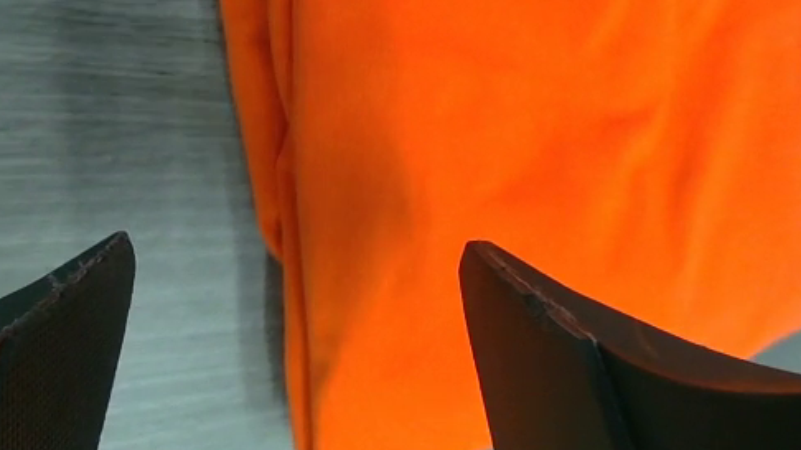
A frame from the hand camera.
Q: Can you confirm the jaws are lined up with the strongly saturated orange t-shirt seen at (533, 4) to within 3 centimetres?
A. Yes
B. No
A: B
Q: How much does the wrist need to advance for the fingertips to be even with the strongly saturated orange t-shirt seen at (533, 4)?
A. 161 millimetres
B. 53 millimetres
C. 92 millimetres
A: B
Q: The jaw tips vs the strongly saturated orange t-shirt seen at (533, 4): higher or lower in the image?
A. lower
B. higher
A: A
